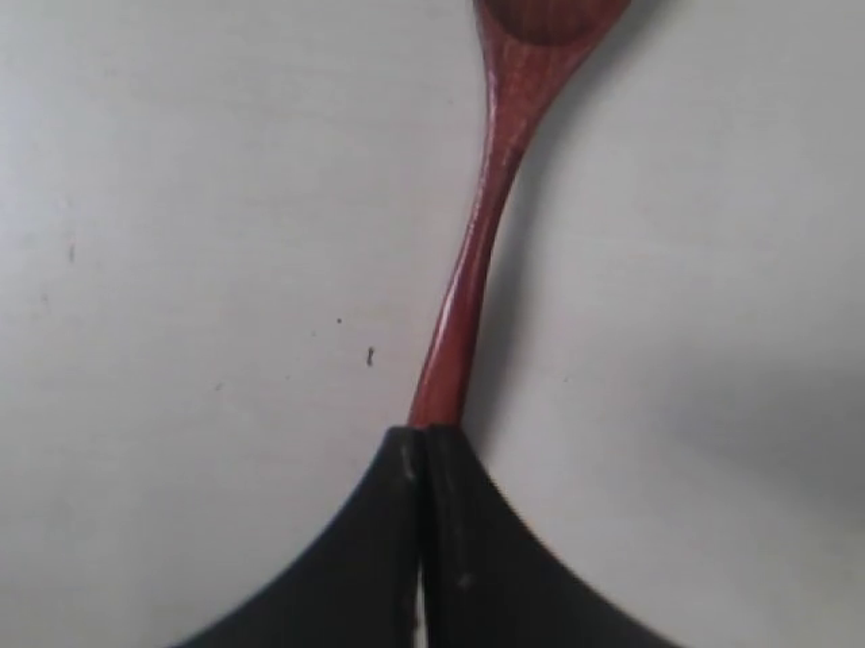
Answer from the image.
> Is the slim reddish-brown wooden spoon at (535,41) positioned less than 20 centimetres from the arm's fingertips? (Y/N)
Y
